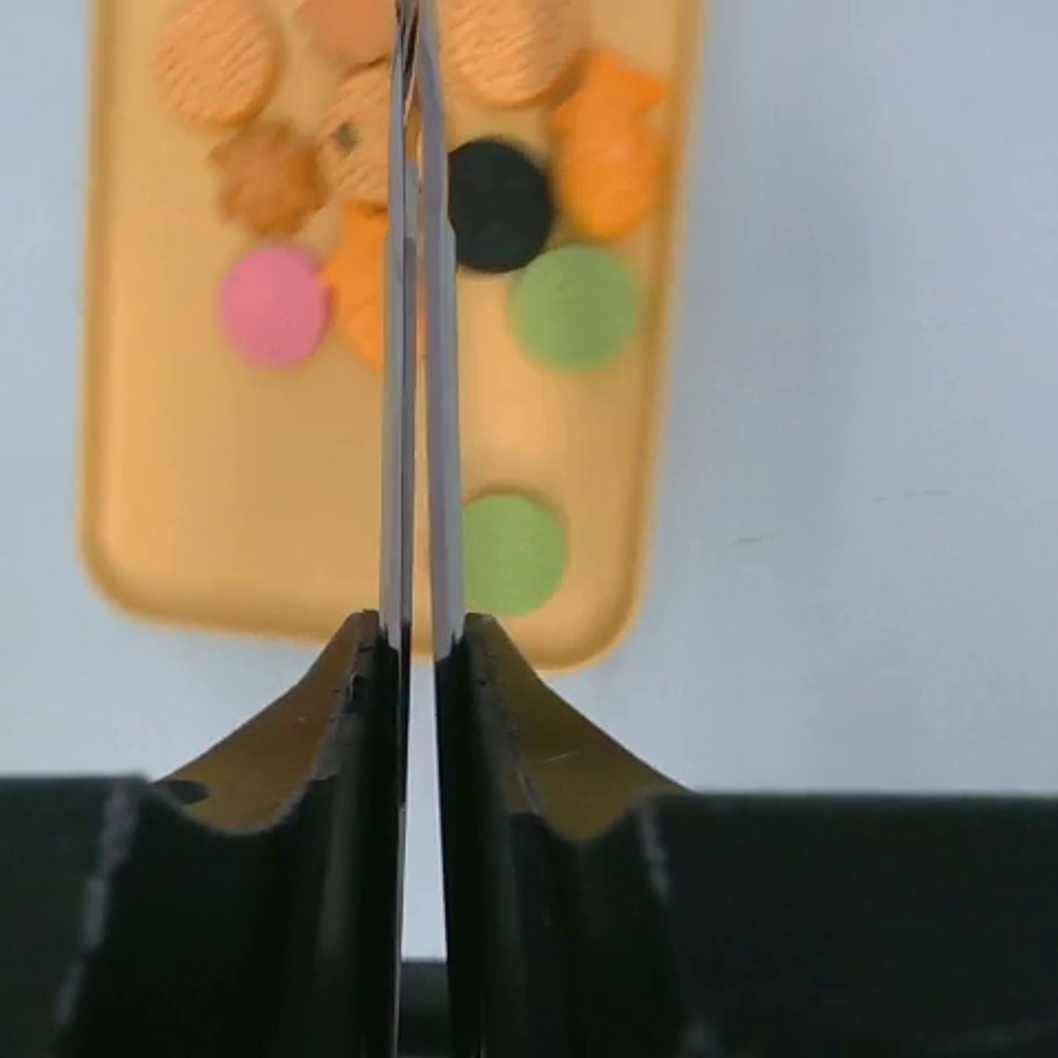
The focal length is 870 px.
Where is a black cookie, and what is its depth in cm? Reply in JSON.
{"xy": [501, 203], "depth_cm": 29.5}
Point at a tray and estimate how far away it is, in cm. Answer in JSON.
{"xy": [232, 474], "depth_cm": 33.8}
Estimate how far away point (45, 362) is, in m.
0.351
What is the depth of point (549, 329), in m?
0.300
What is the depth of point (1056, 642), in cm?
28.9
